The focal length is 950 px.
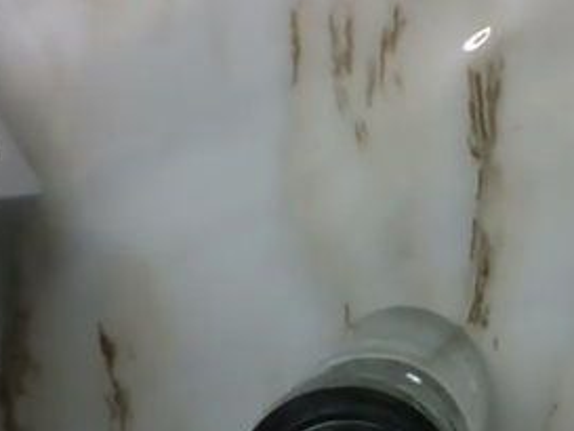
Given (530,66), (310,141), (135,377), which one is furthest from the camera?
(135,377)

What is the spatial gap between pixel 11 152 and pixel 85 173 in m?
0.036

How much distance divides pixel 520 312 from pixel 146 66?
17.3 centimetres

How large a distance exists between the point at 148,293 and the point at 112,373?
0.122 feet

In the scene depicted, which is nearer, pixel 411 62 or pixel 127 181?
pixel 411 62

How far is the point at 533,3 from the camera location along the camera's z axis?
33.9 cm

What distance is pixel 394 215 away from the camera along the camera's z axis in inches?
14.15

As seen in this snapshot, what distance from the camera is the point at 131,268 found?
15.25 inches

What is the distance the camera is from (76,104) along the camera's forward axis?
1.268 ft

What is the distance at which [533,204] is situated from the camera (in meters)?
0.346

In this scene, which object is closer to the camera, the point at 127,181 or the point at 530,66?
the point at 530,66

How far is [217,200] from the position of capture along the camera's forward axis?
376 millimetres

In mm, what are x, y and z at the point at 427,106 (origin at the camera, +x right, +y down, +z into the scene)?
(53, -41, 352)

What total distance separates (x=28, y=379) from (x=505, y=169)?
0.702ft

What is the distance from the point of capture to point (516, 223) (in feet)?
1.142

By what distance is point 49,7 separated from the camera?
0.386 meters

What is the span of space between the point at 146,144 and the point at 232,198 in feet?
0.134

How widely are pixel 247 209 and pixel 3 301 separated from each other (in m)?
0.112

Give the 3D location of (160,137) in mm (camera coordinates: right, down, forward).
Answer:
(-49, -31, 379)

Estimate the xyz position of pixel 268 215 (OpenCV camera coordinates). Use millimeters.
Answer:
(-7, 0, 371)

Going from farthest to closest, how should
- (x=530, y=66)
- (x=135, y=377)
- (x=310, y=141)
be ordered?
(x=135, y=377)
(x=310, y=141)
(x=530, y=66)

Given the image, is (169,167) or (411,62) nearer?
(411,62)

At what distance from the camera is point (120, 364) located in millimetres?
392
